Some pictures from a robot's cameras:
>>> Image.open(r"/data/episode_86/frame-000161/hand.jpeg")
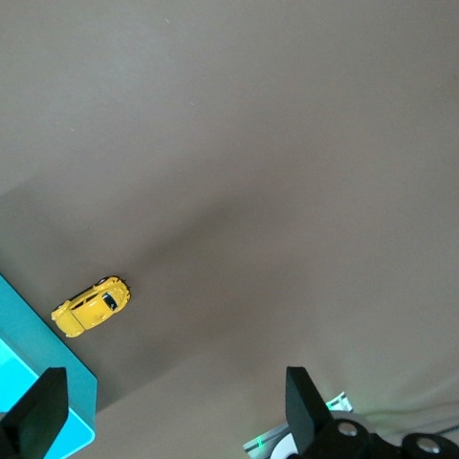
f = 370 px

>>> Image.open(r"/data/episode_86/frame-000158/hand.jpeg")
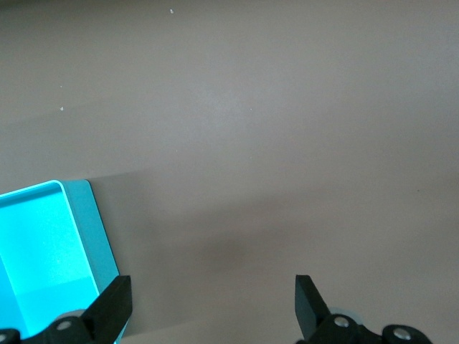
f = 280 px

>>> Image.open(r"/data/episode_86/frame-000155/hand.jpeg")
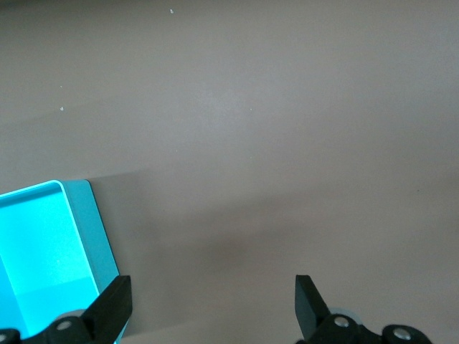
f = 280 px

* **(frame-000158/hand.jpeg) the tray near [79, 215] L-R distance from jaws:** 25.4 centimetres to the left
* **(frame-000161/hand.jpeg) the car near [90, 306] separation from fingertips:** 33.4 centimetres
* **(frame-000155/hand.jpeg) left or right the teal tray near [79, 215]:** left
